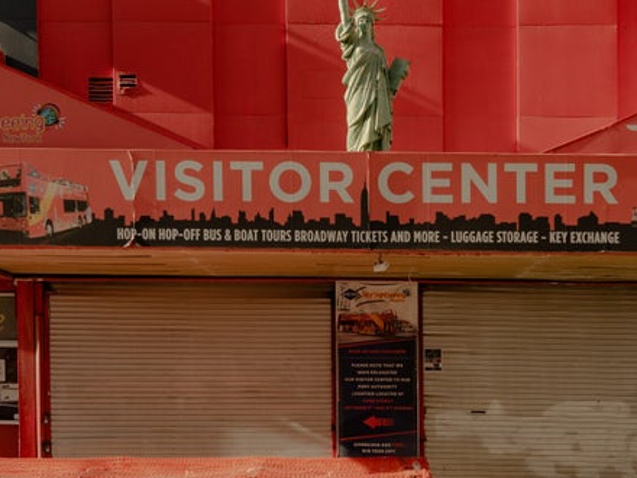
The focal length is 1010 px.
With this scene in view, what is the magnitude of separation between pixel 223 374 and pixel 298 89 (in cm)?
396

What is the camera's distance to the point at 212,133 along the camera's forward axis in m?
13.5

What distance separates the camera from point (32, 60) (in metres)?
13.6

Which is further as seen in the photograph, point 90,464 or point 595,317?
point 595,317

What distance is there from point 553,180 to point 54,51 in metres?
7.23

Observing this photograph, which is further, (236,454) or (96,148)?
(236,454)

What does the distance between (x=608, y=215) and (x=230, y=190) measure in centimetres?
372

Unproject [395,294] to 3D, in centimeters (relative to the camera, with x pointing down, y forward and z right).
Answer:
(75, 1348, 105)

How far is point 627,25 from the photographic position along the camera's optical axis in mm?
13450

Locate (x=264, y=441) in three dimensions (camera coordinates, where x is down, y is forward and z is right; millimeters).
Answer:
(2727, 13509, -729)

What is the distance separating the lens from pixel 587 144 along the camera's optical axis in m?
10.9

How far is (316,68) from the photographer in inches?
533

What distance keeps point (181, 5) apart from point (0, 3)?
2.41 m

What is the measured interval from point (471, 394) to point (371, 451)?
1547 millimetres

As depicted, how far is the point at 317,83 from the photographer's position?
13.5 m

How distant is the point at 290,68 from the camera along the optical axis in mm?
13551

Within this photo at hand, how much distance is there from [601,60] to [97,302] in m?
7.49

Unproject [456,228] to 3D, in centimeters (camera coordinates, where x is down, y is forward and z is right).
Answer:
(-10, 982, 136)

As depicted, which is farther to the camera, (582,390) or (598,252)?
(582,390)

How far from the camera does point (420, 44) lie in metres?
13.5

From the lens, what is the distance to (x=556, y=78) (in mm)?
13406
